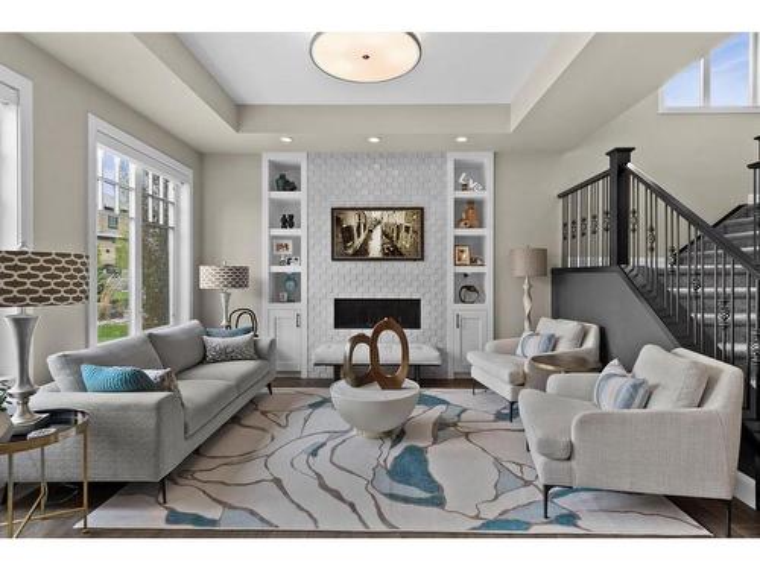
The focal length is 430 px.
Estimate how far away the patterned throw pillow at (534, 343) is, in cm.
420.3
